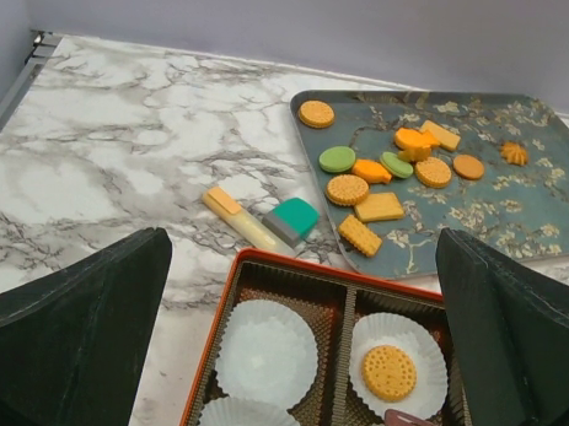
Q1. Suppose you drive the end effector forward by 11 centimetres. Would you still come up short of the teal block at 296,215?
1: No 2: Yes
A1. 2

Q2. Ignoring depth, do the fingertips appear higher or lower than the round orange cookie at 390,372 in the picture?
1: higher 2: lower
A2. 1

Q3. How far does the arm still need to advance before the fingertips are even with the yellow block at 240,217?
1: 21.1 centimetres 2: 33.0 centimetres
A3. 1

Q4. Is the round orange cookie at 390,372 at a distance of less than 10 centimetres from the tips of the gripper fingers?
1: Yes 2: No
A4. 2

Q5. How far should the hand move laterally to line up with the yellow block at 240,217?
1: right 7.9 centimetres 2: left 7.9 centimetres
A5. 2

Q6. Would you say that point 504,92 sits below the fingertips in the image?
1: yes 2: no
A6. 2

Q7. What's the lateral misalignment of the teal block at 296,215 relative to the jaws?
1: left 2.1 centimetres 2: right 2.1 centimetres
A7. 1

